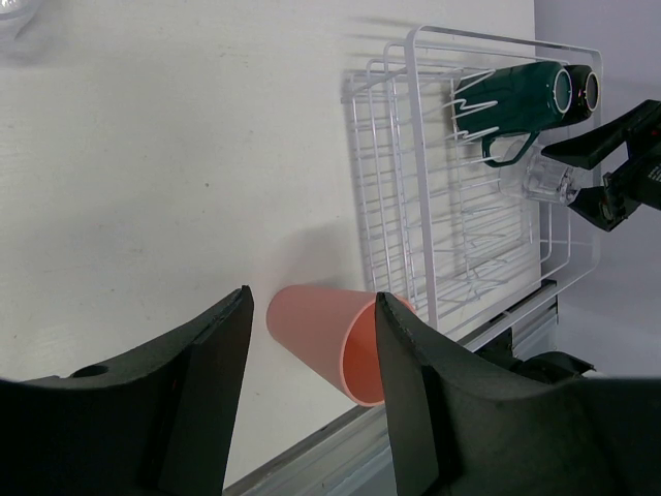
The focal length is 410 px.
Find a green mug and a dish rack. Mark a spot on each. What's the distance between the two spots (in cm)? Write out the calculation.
Green mug: pixel (531, 93), depth ≈ 44.0 cm
Dish rack: pixel (465, 250), depth ≈ 58.7 cm
Offset across the image ≈ 17.4 cm
Depth offset = 58.7 - 44.0 = 14.7 cm
Straight-line distance = √(offset across the image² + depth offset²) = √(17.4² + 14.7²) = 22.8 cm
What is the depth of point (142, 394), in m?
0.065
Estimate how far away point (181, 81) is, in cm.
32.1
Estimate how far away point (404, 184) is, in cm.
49.3
